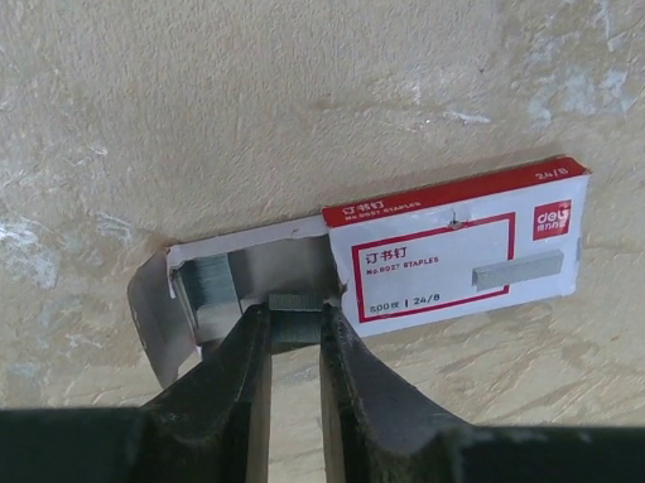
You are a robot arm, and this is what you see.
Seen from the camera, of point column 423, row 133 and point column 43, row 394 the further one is point column 43, row 394.
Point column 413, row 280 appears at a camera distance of 0.146 m.
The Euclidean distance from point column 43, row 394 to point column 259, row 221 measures 0.084 m.
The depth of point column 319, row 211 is 0.143 m.
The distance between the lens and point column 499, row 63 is 0.130 m.
